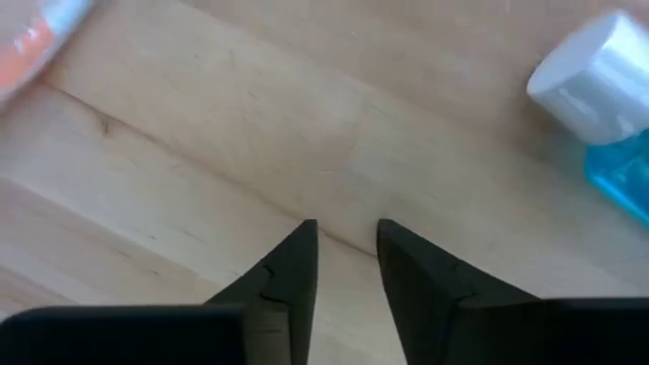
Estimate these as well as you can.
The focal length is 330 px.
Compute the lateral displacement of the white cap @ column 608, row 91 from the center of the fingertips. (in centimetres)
5.1 cm right.
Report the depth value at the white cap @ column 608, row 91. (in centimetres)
About 7.0 cm.
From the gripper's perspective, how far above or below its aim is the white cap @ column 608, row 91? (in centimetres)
4.9 cm up.
